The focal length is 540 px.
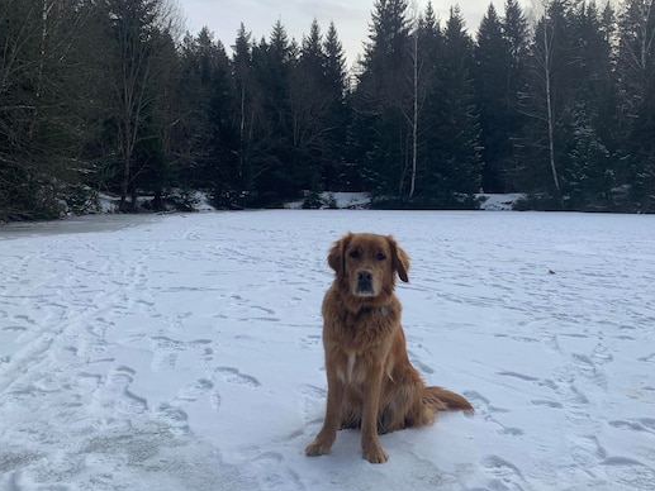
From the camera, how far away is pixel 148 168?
29260 millimetres

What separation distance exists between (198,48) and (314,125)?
14.2 m

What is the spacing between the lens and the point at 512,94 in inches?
1668

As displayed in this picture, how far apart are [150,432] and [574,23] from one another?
149 feet

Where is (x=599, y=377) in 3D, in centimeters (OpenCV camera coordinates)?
(206, 100, 407)

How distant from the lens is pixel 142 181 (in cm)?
2955

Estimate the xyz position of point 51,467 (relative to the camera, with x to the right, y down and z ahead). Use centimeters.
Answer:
(-137, 110, 277)

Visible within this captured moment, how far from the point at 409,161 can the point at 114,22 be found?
65.7 feet

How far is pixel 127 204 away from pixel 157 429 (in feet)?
93.8

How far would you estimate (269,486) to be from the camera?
8.56 feet

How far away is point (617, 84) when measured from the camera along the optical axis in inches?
1353

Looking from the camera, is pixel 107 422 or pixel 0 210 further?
pixel 0 210

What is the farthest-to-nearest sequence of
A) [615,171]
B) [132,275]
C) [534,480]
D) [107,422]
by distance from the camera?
[615,171] → [132,275] → [107,422] → [534,480]

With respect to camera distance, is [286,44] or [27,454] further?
[286,44]

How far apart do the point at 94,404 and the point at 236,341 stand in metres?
1.68

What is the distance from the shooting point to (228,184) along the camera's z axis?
3682cm

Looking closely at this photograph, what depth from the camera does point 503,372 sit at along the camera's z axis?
428 centimetres

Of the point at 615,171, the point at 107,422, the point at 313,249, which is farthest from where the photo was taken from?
the point at 615,171

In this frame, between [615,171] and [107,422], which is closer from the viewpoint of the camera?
[107,422]

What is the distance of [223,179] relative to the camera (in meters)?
36.8

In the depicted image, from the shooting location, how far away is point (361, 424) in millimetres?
3151

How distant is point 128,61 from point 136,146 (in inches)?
168

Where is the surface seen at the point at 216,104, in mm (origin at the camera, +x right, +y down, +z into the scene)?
(-7558, -9602, 36886)
